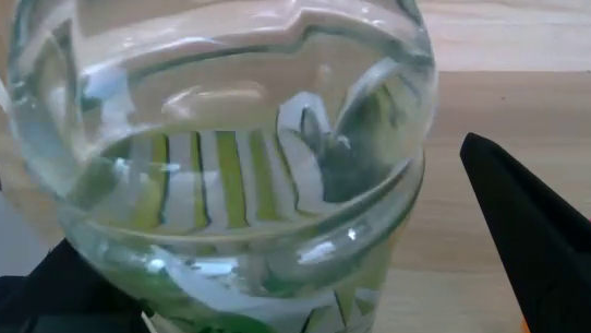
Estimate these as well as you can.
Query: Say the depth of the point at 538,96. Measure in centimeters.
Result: Along the camera's viewing axis, the point at 538,96 is 40.3 cm out.
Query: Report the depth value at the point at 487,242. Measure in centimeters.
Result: The depth of the point at 487,242 is 25.0 cm.
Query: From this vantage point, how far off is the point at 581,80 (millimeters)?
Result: Looking through the camera, the point at 581,80 is about 430 mm away.
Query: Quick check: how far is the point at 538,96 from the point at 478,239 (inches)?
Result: From the point at 538,96 to the point at 478,239 it is 9.8 in.
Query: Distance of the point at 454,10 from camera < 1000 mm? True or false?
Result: true
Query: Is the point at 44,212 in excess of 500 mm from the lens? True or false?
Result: false
